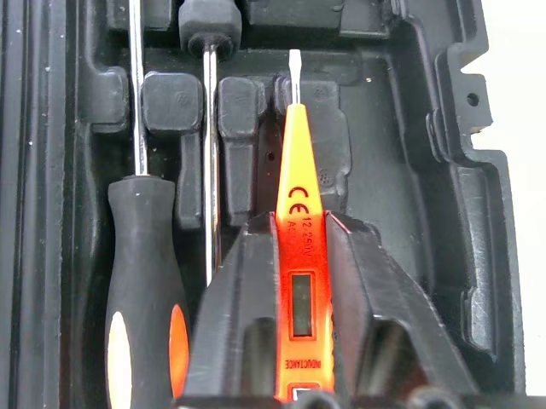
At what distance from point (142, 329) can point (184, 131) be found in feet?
0.20

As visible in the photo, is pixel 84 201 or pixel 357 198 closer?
pixel 84 201

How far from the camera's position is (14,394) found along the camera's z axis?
0.09 metres

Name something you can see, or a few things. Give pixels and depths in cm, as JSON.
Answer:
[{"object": "small orange tester pen", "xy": [296, 256], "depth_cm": 9.6}]

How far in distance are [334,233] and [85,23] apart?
0.334 ft

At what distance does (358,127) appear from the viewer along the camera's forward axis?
0.435 ft

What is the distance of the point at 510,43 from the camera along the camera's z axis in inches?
6.21

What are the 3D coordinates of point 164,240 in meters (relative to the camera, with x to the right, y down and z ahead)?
(-0.033, 0.011, 0.102)

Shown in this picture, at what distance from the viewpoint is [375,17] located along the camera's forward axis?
0.13 metres

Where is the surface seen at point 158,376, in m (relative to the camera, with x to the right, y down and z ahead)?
(-0.032, 0.049, 0.094)

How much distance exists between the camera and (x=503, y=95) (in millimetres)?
154

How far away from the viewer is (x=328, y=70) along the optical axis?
133 mm

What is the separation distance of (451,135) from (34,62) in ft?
0.44

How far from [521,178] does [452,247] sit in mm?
63

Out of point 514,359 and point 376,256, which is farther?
point 514,359

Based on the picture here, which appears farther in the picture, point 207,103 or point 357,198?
point 357,198

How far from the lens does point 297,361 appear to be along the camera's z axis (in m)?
0.09

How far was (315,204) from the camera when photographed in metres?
0.10
